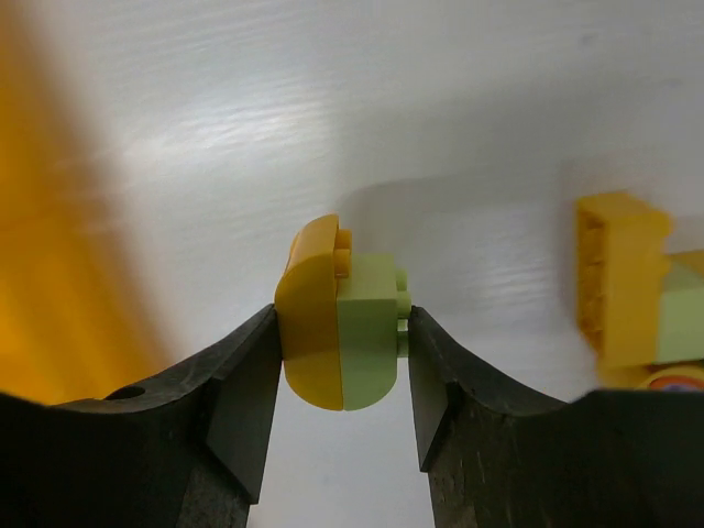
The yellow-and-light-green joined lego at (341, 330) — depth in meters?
about 0.134 meters

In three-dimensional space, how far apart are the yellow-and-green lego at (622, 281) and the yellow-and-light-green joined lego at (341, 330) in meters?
about 0.101 meters

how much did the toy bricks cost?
i can't tell the price of the bricks from a photo.

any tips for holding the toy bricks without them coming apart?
grip them gently but firmly across both pieces so they stay pressed together.

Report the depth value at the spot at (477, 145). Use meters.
about 0.168 meters

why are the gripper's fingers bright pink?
they aren't pink, the gripper's fingers are black or dark grey.

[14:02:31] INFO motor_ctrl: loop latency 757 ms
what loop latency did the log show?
757 ms

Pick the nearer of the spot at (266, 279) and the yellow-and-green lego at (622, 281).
the yellow-and-green lego at (622, 281)

